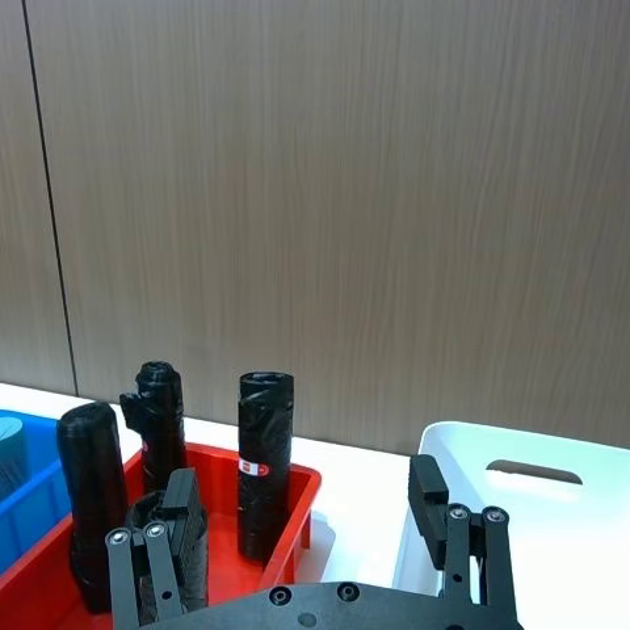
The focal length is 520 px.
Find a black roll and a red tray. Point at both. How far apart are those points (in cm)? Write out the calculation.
Black roll: at (265, 400), depth ≈ 41.3 cm
Red tray: at (33, 596), depth ≈ 36.1 cm
Difference in the image plane ≈ 20.8 cm
Depth difference = 41.3 − 36.1 = 5.2 cm
Straight-line distance = √(difference in the image plane² + depth difference²) = √(20.8² + 5.2²) = 21.4 cm
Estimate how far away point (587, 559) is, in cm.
44.1
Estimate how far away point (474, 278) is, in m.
0.532
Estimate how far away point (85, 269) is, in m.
0.671
